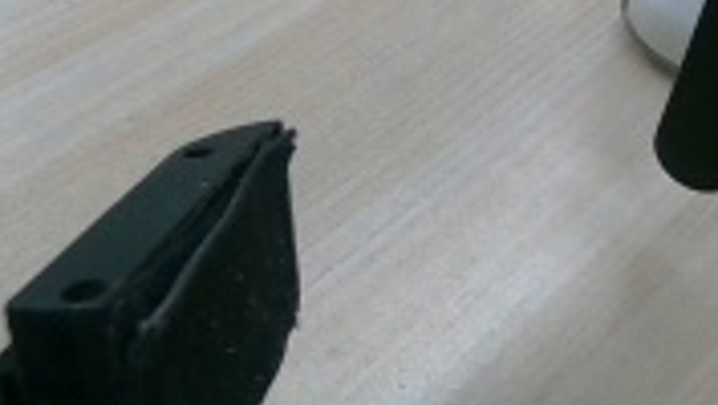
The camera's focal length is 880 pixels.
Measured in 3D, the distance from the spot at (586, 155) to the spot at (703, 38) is 47 mm.
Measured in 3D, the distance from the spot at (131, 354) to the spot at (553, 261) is 99 mm.
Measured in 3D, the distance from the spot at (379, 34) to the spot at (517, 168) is 43 mm.
